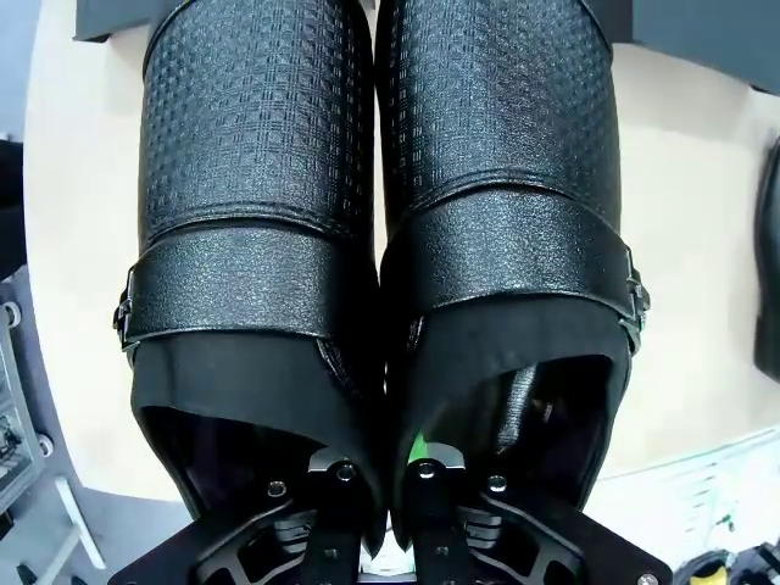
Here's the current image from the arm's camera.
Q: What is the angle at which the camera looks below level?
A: 78 deg
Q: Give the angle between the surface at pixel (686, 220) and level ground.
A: 0 deg
